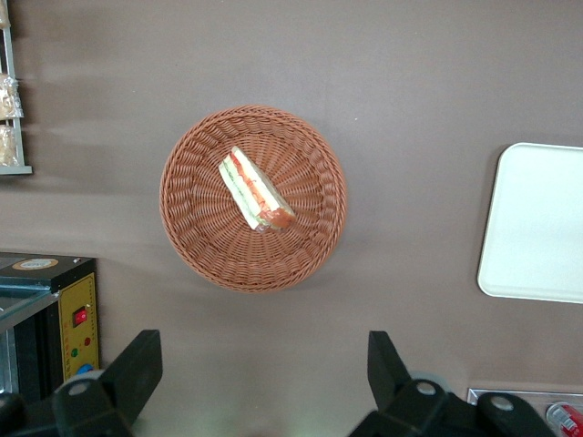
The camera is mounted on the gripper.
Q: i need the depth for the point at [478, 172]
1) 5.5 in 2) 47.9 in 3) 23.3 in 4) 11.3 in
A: 3
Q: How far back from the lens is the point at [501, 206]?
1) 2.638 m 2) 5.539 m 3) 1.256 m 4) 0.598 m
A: 4
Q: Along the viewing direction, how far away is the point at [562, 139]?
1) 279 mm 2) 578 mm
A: 2
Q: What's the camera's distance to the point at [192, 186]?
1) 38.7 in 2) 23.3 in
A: 2
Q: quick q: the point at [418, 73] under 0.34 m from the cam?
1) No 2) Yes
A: 1
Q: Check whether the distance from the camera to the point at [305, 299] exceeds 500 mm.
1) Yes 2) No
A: 1
